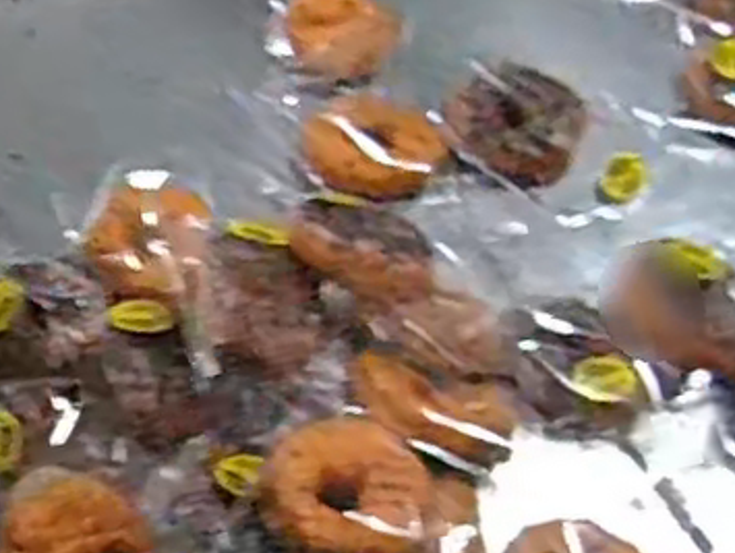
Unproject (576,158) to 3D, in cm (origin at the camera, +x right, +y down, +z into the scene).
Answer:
(14.4, -8.2, 97.8)

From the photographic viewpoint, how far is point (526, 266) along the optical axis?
95.0cm

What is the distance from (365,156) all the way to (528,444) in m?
0.240

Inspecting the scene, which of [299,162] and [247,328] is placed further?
[299,162]

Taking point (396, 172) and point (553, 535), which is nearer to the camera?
point (553, 535)

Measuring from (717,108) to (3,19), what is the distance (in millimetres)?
546

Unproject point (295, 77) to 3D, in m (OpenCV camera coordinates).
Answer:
(-0.054, -0.144, 0.992)

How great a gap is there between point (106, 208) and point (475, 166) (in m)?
0.258

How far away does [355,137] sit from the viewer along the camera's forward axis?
959 millimetres

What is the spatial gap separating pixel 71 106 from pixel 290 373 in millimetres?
334

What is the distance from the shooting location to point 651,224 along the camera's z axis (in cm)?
94.6

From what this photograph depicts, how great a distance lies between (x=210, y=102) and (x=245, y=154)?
2.21 inches

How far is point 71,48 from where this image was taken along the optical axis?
102.6 cm

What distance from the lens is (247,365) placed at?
0.787 meters

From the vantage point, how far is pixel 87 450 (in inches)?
30.45

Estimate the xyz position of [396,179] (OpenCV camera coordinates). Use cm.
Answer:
(1.9, -6.6, 93.9)

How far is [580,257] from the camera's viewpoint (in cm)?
94.9

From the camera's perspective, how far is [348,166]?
947 millimetres

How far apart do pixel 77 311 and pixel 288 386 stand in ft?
0.496

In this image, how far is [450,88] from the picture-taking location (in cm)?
99.1
